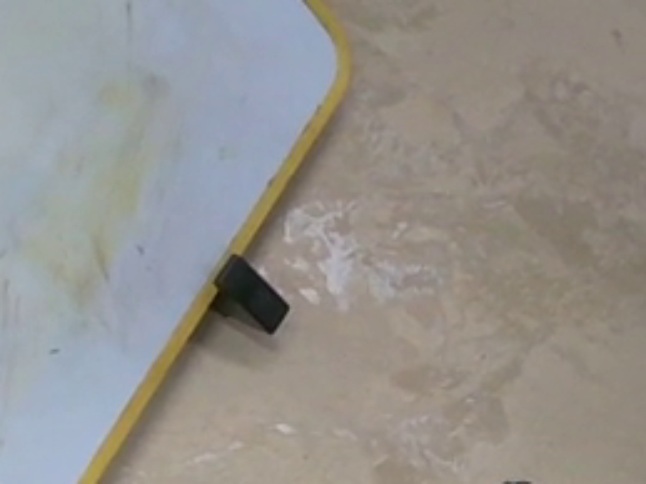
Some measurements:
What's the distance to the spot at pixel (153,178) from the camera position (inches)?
12.9 inches
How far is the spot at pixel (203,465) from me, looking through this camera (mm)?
345 millimeters
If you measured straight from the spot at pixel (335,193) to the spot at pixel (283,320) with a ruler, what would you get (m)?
0.058 meters
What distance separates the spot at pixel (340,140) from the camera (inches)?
15.8 inches
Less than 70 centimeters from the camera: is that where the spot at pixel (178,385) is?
yes
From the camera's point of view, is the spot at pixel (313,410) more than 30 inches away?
no
